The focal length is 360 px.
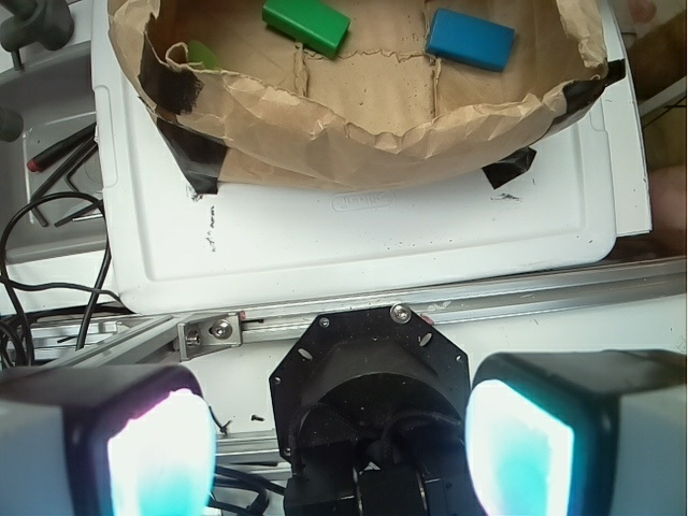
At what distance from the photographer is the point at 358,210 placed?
28.7 centimetres

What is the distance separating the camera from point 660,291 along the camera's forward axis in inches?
11.27

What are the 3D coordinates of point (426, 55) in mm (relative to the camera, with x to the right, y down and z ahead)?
(83, -173, 288)

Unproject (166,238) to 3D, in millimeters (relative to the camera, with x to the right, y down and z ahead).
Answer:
(-129, -20, 283)

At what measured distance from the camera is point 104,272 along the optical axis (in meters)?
0.287

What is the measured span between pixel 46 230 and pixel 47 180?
56 mm

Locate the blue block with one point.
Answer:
(470, 38)

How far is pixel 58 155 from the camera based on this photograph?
0.366 m

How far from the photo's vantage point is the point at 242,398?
0.280 meters

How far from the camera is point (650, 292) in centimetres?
28.6

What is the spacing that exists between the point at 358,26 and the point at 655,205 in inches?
11.98

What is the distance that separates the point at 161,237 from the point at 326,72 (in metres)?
0.193

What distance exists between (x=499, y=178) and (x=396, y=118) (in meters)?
0.098

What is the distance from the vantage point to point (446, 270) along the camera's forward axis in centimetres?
28.4

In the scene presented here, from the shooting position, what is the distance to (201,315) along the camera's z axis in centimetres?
27.1
